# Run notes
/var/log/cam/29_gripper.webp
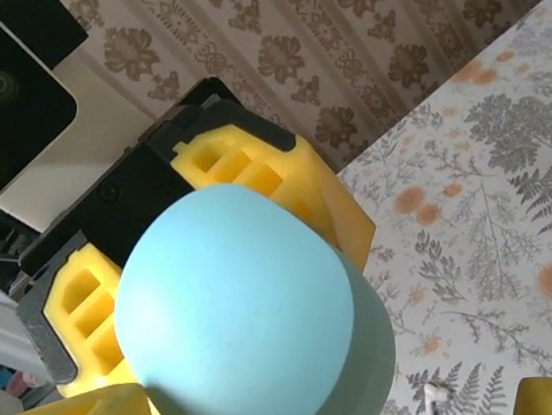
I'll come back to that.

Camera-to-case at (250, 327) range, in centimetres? ~8 cm
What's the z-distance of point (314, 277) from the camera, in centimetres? ~8 cm
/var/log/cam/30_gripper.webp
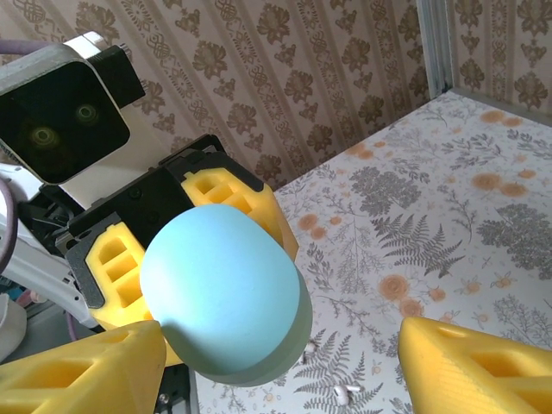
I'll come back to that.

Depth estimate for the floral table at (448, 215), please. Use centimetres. ~52 cm
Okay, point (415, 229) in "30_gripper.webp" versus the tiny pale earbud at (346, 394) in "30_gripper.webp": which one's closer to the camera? the tiny pale earbud at (346, 394) in "30_gripper.webp"
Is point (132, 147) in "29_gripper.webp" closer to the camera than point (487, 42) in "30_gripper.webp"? yes
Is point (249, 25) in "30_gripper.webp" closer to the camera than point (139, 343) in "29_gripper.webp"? no
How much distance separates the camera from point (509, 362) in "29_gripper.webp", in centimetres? ~42 cm
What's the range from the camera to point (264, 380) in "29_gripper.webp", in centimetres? ~8 cm
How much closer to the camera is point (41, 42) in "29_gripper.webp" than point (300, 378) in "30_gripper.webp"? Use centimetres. 29 cm
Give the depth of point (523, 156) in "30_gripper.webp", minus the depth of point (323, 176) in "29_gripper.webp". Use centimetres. 42 cm
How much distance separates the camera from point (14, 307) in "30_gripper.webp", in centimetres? ~78 cm
